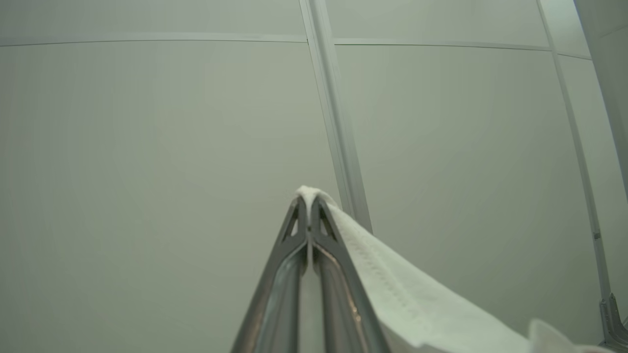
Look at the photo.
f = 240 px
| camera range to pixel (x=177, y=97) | 38.8 centimeters |
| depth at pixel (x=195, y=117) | 39.3 centimeters |
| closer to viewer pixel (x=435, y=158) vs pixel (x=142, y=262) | pixel (x=142, y=262) |
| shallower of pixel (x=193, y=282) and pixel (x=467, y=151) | pixel (x=193, y=282) |
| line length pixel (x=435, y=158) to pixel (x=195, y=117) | 48.4 centimeters |
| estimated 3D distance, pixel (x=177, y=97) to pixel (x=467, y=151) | 60.9 centimeters |
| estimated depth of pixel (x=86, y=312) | 31.5 centimeters |
